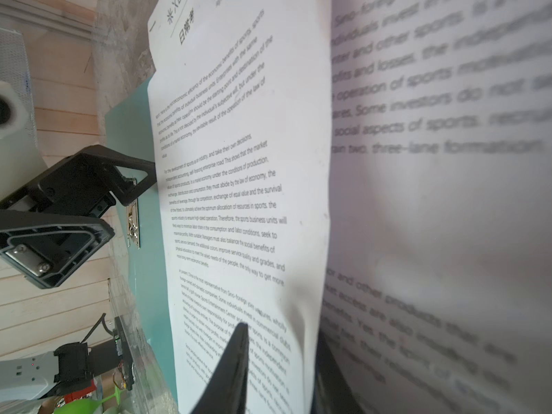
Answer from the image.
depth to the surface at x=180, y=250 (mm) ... 194
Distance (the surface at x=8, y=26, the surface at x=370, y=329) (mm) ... 969
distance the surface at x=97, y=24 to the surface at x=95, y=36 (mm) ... 53
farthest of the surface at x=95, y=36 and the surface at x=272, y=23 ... surface at x=95, y=36
